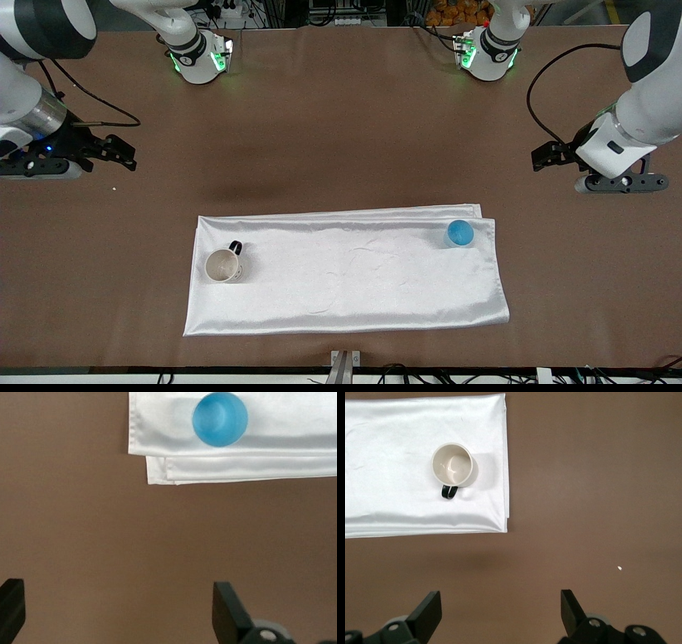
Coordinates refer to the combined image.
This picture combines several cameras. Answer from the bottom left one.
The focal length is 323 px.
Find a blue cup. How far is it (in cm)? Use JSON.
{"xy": [220, 418], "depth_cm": 45.0}
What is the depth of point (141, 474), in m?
0.539
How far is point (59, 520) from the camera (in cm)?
56.0
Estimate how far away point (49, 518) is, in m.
0.559
